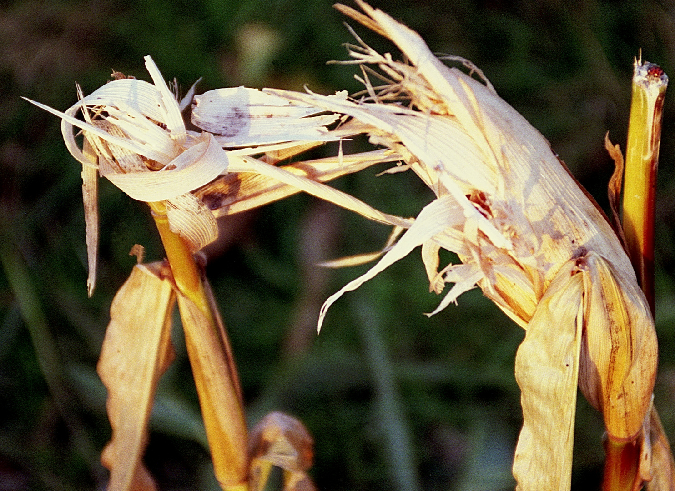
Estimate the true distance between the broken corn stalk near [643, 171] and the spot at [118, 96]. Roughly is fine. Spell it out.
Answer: twenty-nine centimetres
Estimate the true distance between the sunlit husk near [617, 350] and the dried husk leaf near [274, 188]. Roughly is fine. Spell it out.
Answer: twenty-one centimetres
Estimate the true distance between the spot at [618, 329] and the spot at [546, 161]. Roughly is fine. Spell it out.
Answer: ten centimetres
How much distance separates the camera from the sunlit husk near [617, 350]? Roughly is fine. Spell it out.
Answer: forty-eight centimetres
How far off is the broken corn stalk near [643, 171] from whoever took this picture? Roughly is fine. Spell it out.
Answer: forty-nine centimetres
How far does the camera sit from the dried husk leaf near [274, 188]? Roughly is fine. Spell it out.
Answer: fifty-three centimetres
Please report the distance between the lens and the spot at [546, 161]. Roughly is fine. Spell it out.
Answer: forty-nine centimetres
